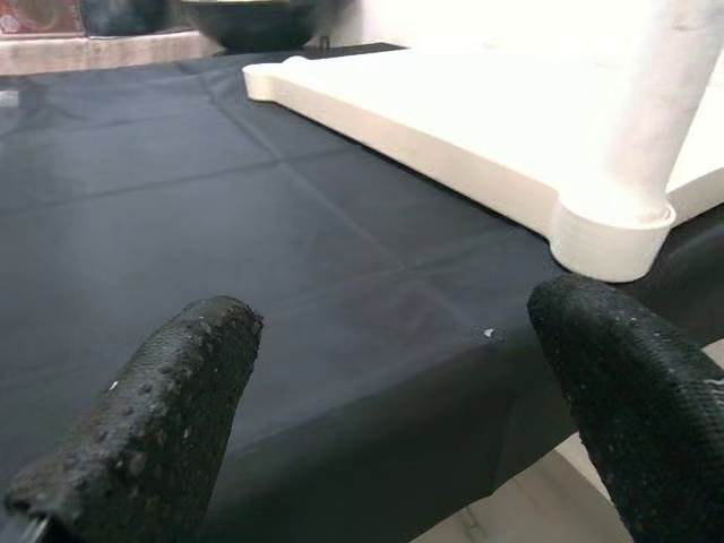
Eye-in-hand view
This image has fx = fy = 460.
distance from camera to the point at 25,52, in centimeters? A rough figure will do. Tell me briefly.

In camera coordinates, the point at 25,52 has a depth of 100cm.

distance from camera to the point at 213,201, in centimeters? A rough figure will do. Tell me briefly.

In camera coordinates, the point at 213,201 has a depth of 33cm.

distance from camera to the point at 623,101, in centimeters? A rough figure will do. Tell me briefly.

In camera coordinates, the point at 623,101 has a depth of 22cm.

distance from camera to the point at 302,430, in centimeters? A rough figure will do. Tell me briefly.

In camera coordinates, the point at 302,430 has a depth of 17cm.

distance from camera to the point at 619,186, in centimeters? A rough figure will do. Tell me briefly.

In camera coordinates, the point at 619,186 has a depth of 23cm.

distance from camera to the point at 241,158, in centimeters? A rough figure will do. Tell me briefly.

In camera coordinates, the point at 241,158 has a depth of 40cm.

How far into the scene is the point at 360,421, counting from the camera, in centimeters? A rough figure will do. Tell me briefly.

The depth of the point at 360,421 is 18cm.

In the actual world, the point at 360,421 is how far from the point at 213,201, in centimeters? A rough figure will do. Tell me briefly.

Between the point at 360,421 and the point at 213,201, the distance is 21cm.

